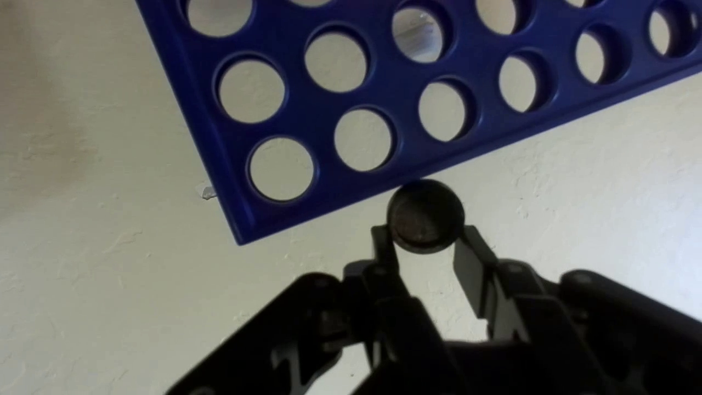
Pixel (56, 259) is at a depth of 10.9 in.
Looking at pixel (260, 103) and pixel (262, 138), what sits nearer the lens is pixel (262, 138).
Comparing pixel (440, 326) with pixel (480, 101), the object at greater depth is pixel (440, 326).
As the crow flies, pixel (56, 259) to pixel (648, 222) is 19.9 in.
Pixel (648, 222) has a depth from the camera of 15.5 in.
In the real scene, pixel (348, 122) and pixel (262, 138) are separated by 6.8 in, point to point.
